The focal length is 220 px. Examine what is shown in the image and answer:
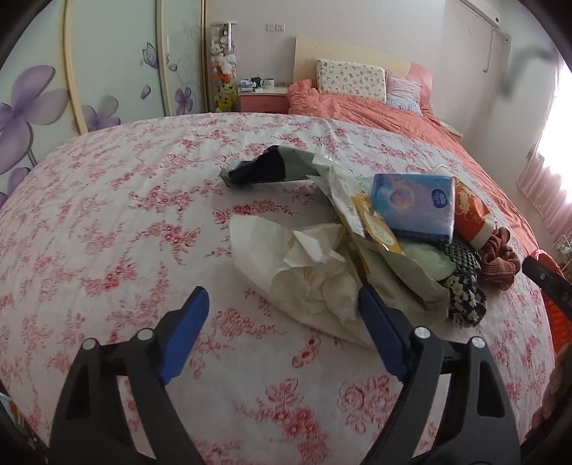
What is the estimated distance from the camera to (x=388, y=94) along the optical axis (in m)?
1.62

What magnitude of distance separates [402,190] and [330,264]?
0.10 metres

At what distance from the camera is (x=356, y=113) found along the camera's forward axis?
131.4 cm

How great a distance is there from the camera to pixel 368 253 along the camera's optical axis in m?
0.12

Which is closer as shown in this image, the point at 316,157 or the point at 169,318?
the point at 169,318

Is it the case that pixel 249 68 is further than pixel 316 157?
Yes

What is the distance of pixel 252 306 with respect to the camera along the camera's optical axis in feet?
0.46

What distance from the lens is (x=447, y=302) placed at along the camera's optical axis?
9.4cm

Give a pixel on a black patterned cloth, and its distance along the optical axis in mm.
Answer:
(464, 286), 114 mm

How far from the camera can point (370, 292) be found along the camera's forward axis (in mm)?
100

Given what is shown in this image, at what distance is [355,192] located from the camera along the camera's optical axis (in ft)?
0.51

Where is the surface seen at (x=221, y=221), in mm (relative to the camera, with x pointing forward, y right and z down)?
(190, -56, -11)

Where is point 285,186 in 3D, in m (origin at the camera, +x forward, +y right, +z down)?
(0.231, 0.001, -0.051)

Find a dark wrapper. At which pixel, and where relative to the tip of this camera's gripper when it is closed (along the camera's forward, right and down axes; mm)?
(265, 170), offset (72, -18, -95)

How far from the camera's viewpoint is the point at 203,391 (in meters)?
0.10

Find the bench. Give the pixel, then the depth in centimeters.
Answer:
(107, 222), 17.8 centimeters

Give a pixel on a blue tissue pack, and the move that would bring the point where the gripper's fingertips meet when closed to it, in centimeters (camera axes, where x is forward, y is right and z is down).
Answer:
[412, 204], offset (2.0, 10.1, -5.8)

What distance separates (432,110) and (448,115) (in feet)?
0.99

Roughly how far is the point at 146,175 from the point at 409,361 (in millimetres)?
308

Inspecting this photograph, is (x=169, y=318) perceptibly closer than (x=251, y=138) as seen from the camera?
Yes

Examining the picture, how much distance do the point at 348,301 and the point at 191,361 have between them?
0.331 feet

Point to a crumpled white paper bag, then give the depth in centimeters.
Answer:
(303, 275), 12.1 centimeters
